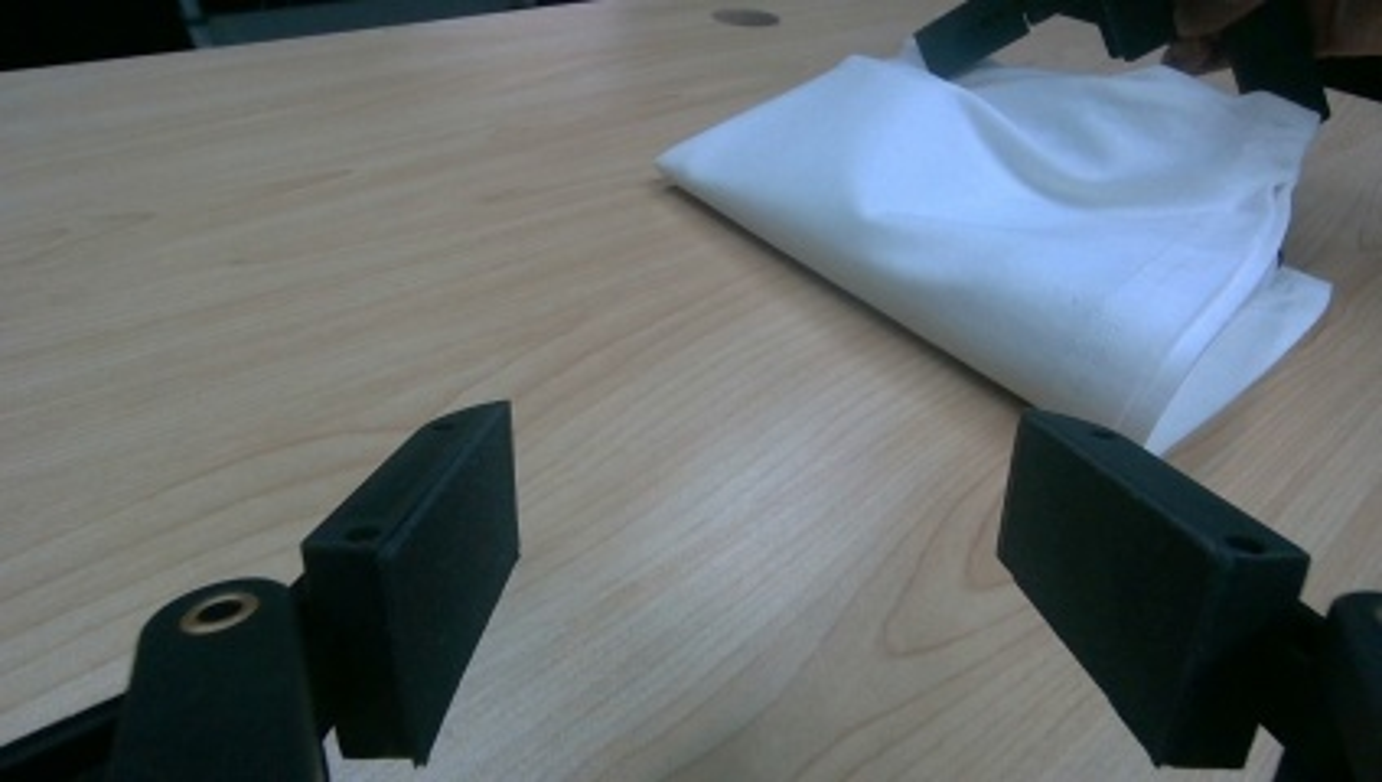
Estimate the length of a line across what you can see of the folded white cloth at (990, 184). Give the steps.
True span ≈ 21.1 cm
Edges: (775, 98), (1319, 316)
Span in pixels = sqrt((1319 - 775)^2 + (316 - 98)^2) = 586 px
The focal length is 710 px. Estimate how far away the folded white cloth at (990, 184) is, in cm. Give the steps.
Depth = focal length * true span / span in pixels = 710 * 21.1 / 586 = 25.6 cm
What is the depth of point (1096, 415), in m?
0.183
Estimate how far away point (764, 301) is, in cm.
23.9
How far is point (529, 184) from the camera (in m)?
0.295
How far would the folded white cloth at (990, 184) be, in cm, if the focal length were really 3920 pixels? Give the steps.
Depth = focal length * true span / span in pixels = 3920 * 21.1 / 586 = 141.1 cm
